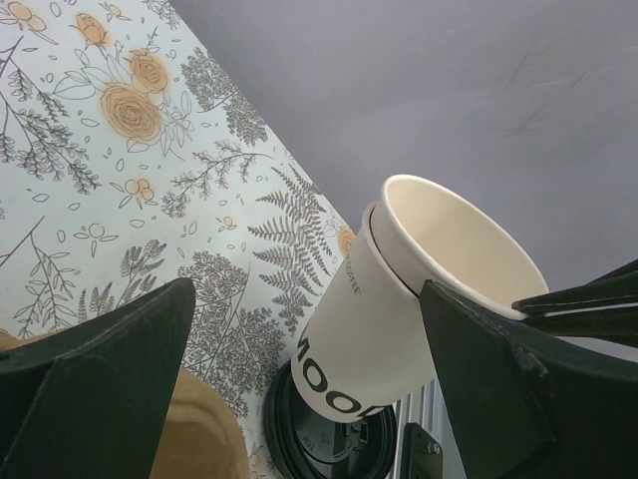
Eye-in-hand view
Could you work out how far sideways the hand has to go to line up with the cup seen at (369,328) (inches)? 1.1 inches right, roughly.
